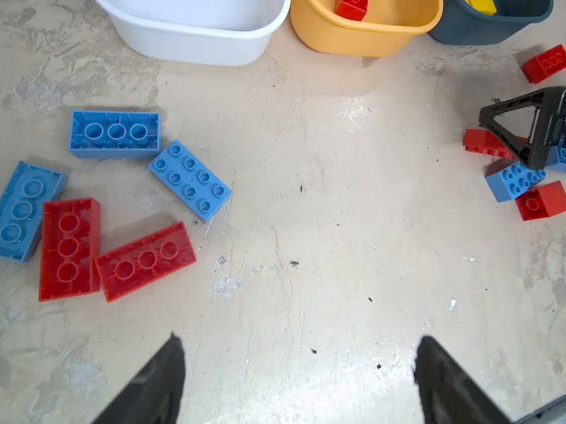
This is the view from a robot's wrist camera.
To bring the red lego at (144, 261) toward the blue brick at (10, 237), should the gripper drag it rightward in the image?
No

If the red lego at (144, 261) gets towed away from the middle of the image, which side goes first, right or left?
Left

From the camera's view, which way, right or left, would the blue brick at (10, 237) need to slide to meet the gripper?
Right

